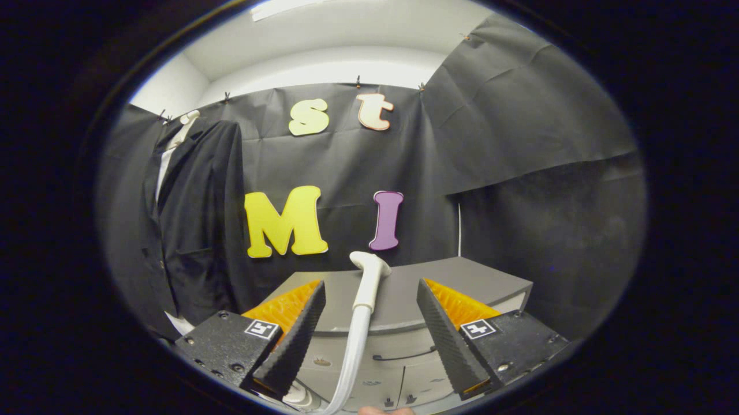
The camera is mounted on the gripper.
Question: is the spot at column 431, row 309 behind the spot at column 443, row 203 depth-wise
Answer: No.

Question: Does the camera see the spot at column 353, row 289 from a shorter distance than the spot at column 293, row 125?
Answer: Yes.

Question: Relative to the spot at column 477, row 193, how far back does the spot at column 389, row 242 sit in centimeters? Leave out the unit.
Answer: 15.5

